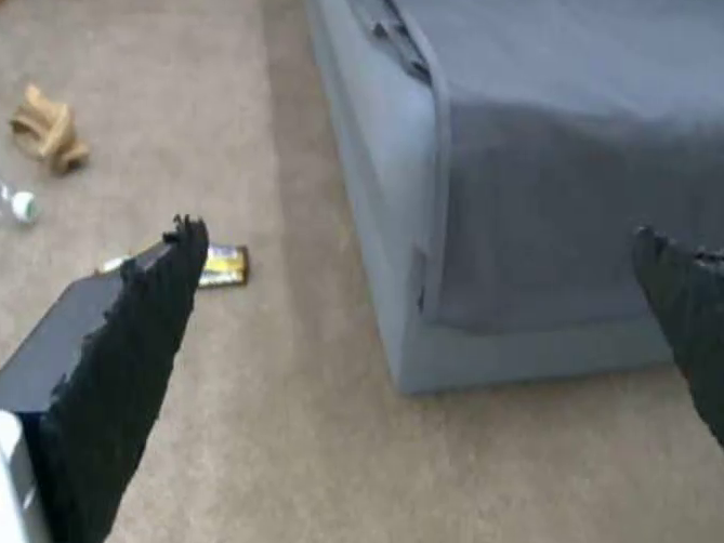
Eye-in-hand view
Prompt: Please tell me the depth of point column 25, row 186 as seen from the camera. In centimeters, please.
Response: approximately 86.8 cm

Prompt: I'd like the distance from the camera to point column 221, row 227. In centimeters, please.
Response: approximately 83.3 cm

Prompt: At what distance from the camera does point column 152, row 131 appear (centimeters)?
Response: approximately 101.6 cm

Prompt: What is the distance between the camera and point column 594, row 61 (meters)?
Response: approximately 0.518 m

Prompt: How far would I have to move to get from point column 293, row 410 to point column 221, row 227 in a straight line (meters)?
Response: approximately 0.306 m

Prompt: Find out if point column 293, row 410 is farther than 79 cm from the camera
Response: no

